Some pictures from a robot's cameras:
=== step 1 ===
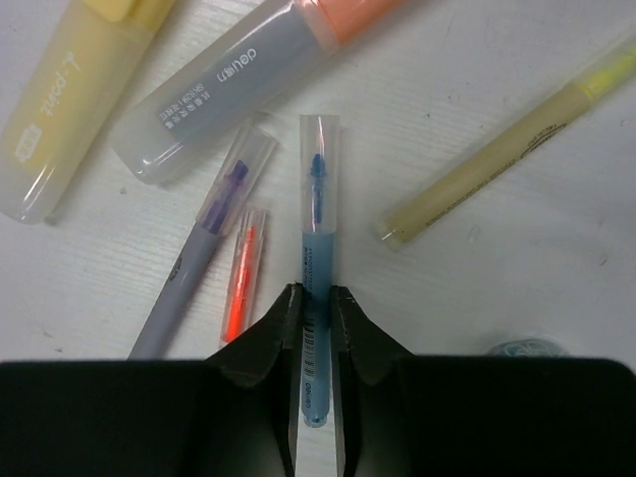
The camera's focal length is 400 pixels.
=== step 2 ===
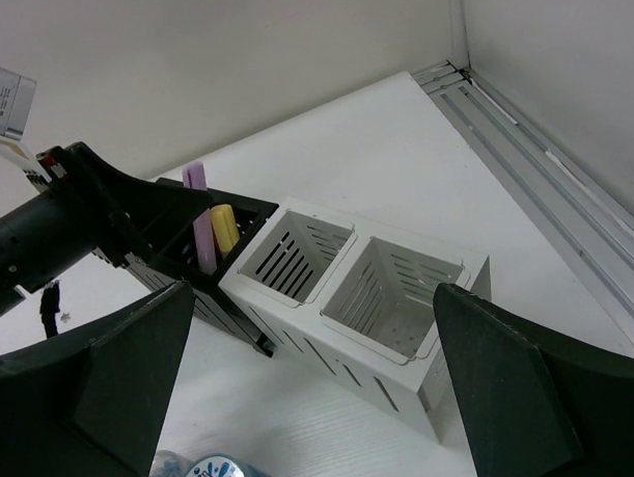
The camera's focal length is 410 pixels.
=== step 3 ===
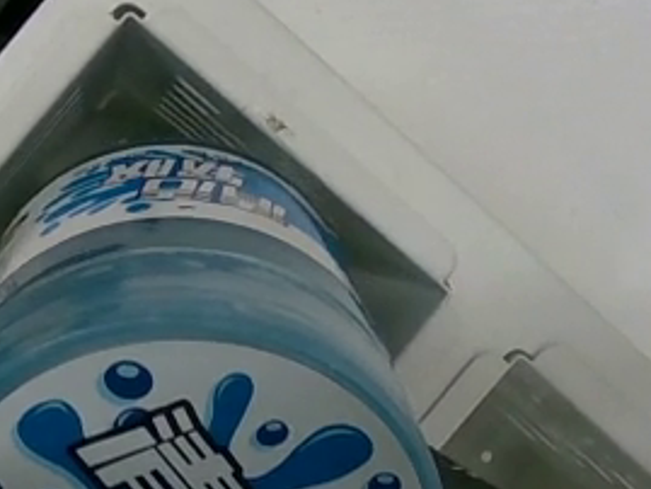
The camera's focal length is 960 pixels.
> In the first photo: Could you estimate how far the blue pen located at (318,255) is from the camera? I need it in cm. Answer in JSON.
{"value_cm": 14.2}
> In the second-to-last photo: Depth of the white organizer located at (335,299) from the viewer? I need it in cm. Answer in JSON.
{"value_cm": 30.2}
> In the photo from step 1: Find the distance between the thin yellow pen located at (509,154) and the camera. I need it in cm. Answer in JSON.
{"value_cm": 13.4}
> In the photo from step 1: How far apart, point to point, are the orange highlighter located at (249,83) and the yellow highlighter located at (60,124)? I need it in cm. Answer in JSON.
{"value_cm": 6.1}
